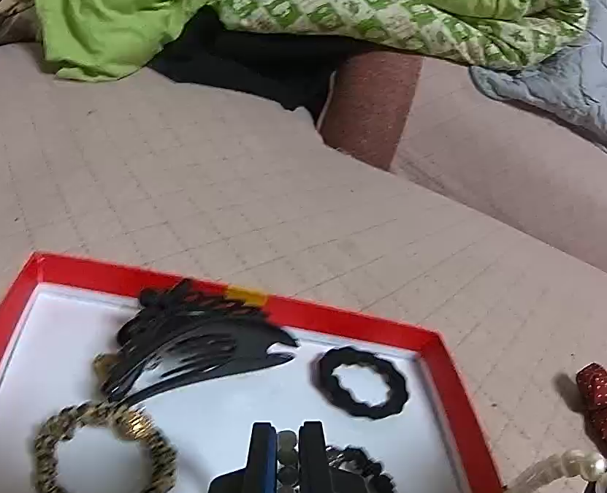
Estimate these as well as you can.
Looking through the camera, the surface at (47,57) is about 454 mm away.
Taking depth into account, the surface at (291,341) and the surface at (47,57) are 475 mm apart.
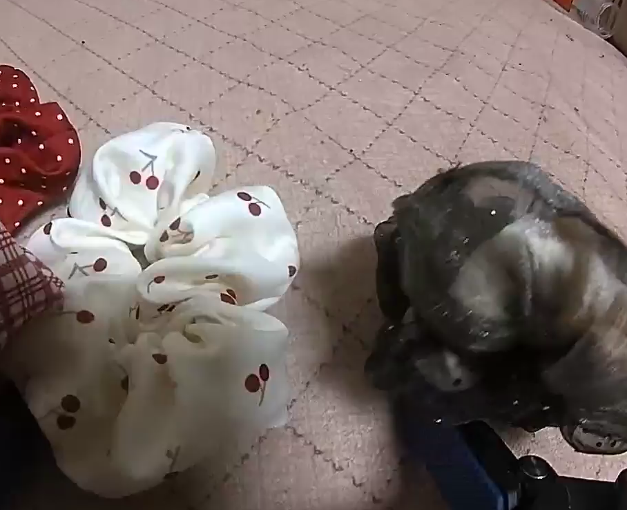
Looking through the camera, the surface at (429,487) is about 100 mm away.
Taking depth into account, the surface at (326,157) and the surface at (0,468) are 152 mm apart.
